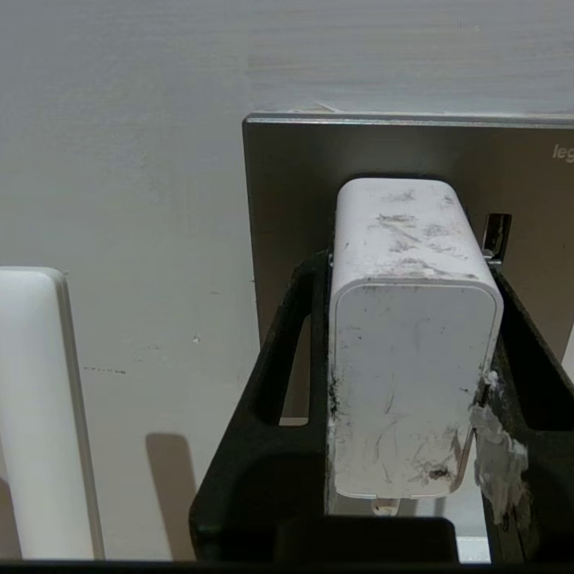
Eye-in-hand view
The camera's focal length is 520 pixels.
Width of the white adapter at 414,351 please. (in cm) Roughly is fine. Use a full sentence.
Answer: The estimated width of the white adapter at 414,351 is 3 cm.
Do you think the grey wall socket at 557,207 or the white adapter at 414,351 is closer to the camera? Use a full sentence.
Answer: For the grey wall socket at 557,207 versus the white adapter at 414,351, closer to the camera is the white adapter.
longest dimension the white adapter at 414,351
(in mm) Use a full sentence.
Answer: The actual length of the white adapter at 414,351 is close to 71 mm.
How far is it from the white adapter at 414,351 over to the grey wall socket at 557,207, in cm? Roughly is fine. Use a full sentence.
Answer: The estimated distance from the grey wall socket at 557,207 to the white adapter at 414,351 is 6 cm.
